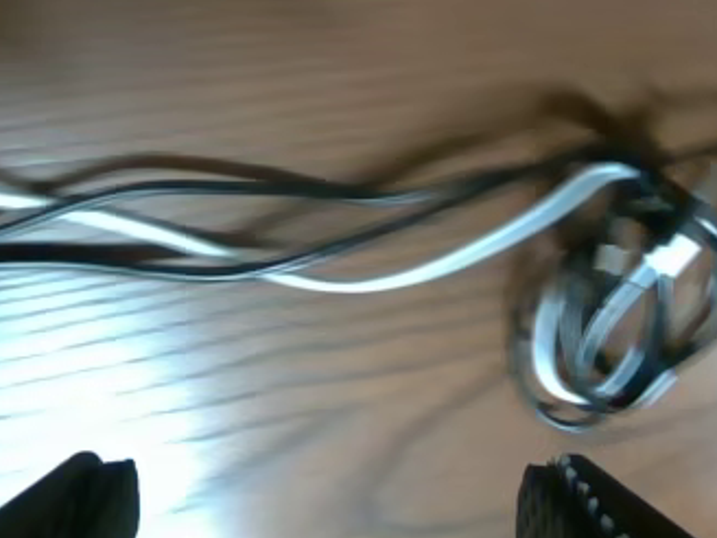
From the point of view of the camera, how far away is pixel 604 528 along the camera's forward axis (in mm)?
80

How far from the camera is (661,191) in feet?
0.791

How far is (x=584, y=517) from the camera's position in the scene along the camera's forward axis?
8.6 cm

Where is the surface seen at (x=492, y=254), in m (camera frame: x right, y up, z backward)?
(0.043, 0.005, -0.229)

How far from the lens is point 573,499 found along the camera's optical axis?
0.089 m

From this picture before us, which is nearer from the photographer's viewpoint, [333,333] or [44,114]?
[44,114]

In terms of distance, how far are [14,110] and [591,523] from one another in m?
0.139

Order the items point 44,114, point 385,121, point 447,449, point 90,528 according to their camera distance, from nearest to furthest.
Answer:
point 90,528 < point 44,114 < point 385,121 < point 447,449

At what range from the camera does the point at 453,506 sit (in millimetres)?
261

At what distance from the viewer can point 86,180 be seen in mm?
164

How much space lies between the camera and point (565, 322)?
24.5cm

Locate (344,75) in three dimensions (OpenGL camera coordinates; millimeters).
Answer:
(-4, 51, -185)

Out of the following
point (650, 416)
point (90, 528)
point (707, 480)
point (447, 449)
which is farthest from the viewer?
point (707, 480)

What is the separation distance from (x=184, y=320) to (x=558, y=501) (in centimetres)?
11.9

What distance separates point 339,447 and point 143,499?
0.203 ft

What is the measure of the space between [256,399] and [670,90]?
170 mm

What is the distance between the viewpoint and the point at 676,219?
0.801 ft

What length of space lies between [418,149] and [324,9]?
4.8 cm

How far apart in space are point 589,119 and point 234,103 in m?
0.118

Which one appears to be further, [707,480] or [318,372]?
[707,480]

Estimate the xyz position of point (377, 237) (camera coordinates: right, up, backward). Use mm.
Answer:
(5, 9, -206)

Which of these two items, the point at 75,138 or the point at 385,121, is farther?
the point at 385,121

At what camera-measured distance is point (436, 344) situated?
0.758 feet
